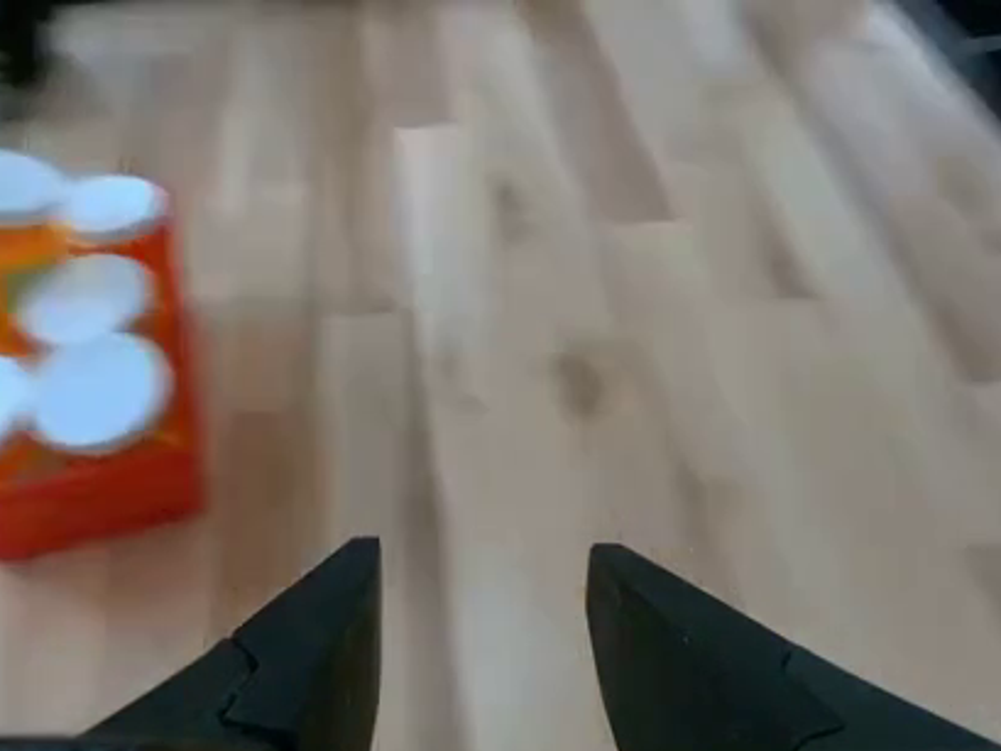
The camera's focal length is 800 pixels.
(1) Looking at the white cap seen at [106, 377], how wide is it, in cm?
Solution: 4.4
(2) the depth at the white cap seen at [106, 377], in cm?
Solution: 26.4
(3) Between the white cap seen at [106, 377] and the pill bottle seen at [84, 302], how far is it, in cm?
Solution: 4.2
